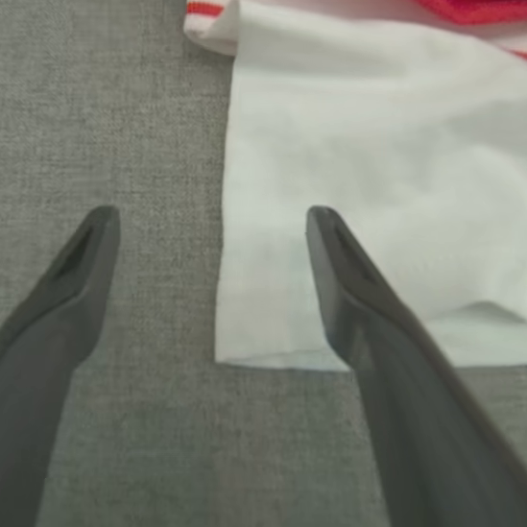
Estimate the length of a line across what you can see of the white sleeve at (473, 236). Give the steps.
Actual span ≈ 8.0 cm
Endpoints: (468, 366), (483, 41)
Span in pixels = √((483 - 468)² + (366 - 41)²) = 325 px
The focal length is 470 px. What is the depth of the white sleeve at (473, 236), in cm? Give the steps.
Depth = focal length · actual span / span in pixels = 470 · 8.0 / 325 = 11.6 cm
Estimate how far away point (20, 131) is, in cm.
12.8
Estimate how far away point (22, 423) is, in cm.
6.4
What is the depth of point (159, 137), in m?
0.127
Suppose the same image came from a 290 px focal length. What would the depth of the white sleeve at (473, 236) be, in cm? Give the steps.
Depth = focal length · actual span / span in pixels = 290 · 8.0 / 325 = 7.1 cm
